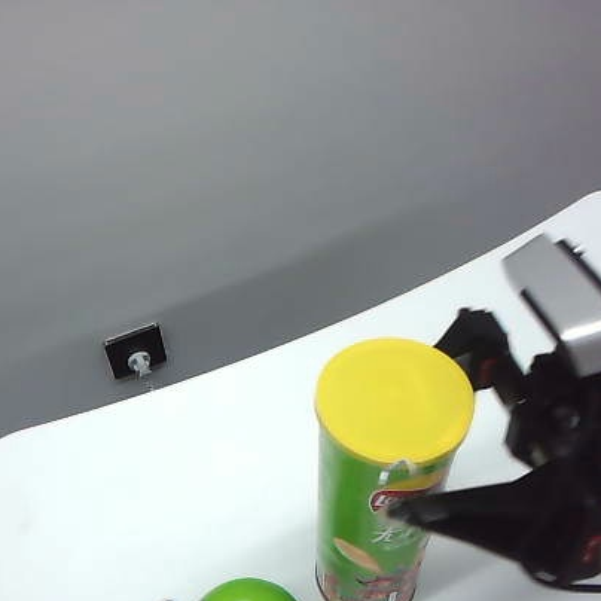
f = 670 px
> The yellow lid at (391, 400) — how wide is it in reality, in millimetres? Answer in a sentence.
The yellow lid at (391, 400) is roughly 70 millimetres across.
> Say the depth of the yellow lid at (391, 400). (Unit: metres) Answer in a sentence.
The depth of the yellow lid at (391, 400) is 0.307 metres.
